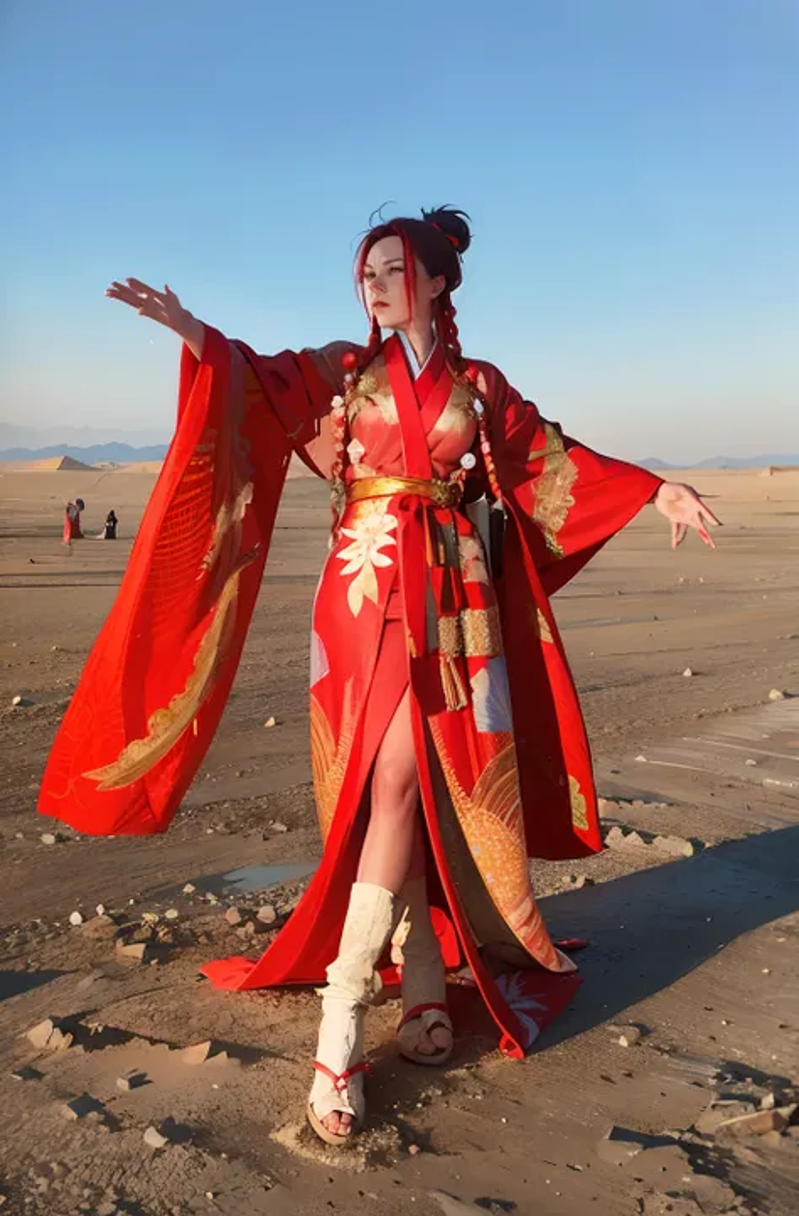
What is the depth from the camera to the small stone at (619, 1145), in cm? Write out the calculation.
Edge pixels: (601, 1137), (644, 1152)
Real size parallel to the image plane ~ 9.6 cm
Size in the image = sqrt((644 - 601)**2 + (1152 - 1137)**2) = 46 px
Focal length ~ 1200 px
Distance = focal length * real size / size in the image = 1200 * 9.6 / 46 = 250.4 cm
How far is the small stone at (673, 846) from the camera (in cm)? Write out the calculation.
Edge pixels: (652, 841), (695, 852)
Real size parallel to the image plane ~ 17.5 cm
Size in the image = sqrt((695 - 652)**2 + (852 - 841)**2) = 44 px
Distance = focal length * real size / size in the image = 1200 * 17.5 / 44 = 477.3 cm
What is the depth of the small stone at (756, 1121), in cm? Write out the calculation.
Edge pixels: (716, 1128), (798, 1112)
Real size parallel to the image plane ~ 18.6 cm
Size in the image = sqrt((798 - 716)**2 + (1128 - 1112)**2) = 84 px
Distance = focal length * real size / size in the image = 1200 * 18.6 / 84 = 265.7 cm
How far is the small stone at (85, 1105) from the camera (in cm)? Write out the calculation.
Edge pixels: (65, 1114), (101, 1103)
Real size parallel to the image plane ~ 8.6 cm
Size in the image = sqrt((101 - 65)**2 + (1114 - 1103)**2) = 38 px
Distance = focal length * real size / size in the image = 1200 * 8.6 / 38 = 271.6 cm
